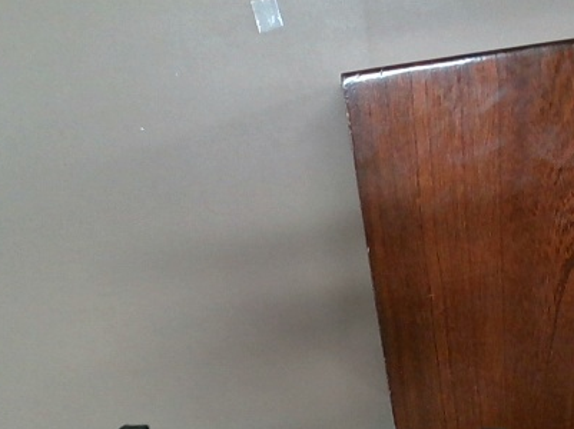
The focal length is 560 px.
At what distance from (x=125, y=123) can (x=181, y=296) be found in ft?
0.61

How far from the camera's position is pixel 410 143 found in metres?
0.34

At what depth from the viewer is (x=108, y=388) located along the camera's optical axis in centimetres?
63.1

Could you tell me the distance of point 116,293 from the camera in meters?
0.61

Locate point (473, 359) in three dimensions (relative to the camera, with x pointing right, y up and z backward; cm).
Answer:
(12.8, -10.0, -36.8)

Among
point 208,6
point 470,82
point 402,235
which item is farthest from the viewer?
point 208,6

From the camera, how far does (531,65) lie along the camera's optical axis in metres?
0.33

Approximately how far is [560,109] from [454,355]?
0.18 meters

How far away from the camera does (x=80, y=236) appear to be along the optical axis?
59.9 cm

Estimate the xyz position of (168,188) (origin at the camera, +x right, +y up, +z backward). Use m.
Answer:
(-0.118, 0.026, -0.580)

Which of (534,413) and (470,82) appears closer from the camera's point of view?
(470,82)

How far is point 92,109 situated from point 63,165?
0.07m

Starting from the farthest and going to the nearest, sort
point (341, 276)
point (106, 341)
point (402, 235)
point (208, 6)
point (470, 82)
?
1. point (106, 341)
2. point (341, 276)
3. point (208, 6)
4. point (402, 235)
5. point (470, 82)

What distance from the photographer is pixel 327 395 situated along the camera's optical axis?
0.61m

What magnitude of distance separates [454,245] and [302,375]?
1.028 feet

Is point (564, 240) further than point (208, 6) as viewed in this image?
No

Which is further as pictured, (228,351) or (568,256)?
(228,351)

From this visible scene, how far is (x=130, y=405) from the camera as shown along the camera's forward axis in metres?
0.63

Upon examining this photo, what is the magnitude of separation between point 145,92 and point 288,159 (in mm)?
153

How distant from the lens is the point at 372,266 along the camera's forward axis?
361 millimetres

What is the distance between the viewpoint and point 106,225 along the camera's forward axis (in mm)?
594

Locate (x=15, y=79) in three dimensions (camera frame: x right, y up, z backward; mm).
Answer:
(-261, 131, -572)

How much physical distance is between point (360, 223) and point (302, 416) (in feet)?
0.76
